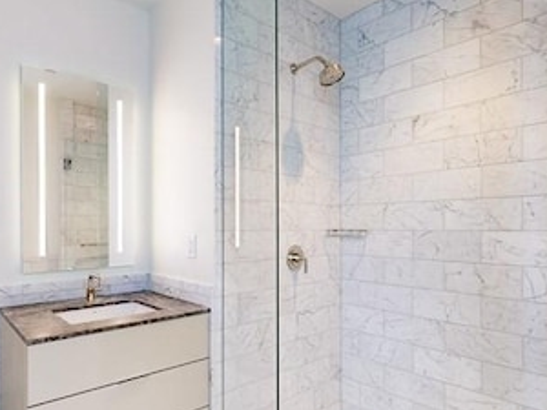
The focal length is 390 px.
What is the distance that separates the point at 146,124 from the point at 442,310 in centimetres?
186

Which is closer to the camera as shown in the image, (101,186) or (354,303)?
(101,186)

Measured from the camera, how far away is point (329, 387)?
246 centimetres

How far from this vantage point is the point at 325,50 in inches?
101

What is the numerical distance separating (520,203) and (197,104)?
4.95 ft

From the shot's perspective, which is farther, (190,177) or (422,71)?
(422,71)

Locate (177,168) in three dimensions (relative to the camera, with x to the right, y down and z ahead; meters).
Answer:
(-0.52, -0.19, 1.99)

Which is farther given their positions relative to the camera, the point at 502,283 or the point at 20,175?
the point at 502,283

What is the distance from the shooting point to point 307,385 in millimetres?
2311

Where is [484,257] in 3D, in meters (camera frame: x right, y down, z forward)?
(0.92, 0.27, 2.17)

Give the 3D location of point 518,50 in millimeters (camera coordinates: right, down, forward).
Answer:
(989, -655, 2131)

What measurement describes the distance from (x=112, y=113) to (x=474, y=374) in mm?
2251

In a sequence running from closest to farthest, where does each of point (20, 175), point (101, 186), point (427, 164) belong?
point (20, 175)
point (101, 186)
point (427, 164)

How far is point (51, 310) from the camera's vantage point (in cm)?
155

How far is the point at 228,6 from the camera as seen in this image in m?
1.92

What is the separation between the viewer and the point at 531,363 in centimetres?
203

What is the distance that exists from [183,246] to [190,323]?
1.36 ft

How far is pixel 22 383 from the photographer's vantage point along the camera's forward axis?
117cm

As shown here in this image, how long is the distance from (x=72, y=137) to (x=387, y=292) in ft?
6.35

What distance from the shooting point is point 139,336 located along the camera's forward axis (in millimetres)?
1470

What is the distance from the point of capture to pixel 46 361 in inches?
46.4

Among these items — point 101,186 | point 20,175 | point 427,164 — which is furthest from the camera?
point 427,164

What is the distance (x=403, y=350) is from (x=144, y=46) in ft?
7.34
